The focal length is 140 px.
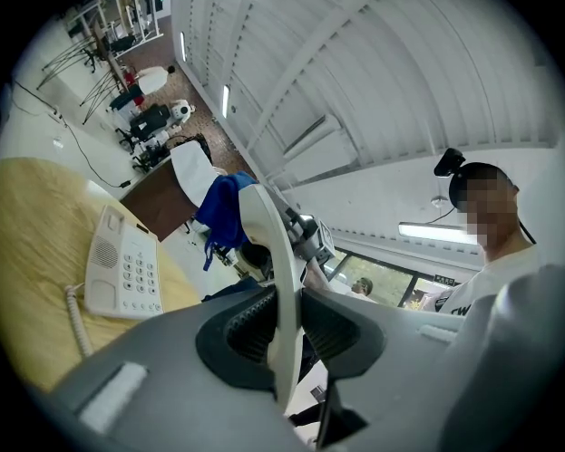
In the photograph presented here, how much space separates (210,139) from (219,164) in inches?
35.41

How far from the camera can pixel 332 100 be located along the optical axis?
1.426m

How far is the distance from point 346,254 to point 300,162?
98.01 inches

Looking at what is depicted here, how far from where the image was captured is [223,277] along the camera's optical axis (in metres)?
2.989

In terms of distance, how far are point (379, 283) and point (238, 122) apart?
18.778 ft

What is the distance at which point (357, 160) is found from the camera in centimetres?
186.7

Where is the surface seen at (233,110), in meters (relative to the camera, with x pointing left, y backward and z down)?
(1.288, -2.795, -2.971)

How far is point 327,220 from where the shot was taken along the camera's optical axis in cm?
372.5

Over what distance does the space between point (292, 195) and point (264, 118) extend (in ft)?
7.625

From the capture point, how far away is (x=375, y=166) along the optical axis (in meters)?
1.560

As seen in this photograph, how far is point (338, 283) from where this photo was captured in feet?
9.323

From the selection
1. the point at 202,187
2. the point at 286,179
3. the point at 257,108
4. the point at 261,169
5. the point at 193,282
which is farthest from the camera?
the point at 261,169

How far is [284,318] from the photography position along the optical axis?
3.68 inches

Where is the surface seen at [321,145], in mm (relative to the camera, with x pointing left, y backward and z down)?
(-586, -1839, -1223)

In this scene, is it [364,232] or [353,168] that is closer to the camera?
[353,168]

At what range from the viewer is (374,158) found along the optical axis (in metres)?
1.620

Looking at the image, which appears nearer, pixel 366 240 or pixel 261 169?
pixel 366 240

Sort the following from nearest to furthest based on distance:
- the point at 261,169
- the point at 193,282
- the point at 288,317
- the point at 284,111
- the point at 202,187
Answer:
the point at 288,317
the point at 202,187
the point at 193,282
the point at 284,111
the point at 261,169

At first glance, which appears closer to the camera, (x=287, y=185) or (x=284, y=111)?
(x=284, y=111)

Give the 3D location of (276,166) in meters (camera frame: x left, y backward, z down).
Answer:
(0.197, -3.901, -1.802)

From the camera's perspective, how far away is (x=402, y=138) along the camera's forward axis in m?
1.119

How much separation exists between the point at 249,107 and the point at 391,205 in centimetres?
389.4

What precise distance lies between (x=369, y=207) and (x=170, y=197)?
9.251 ft
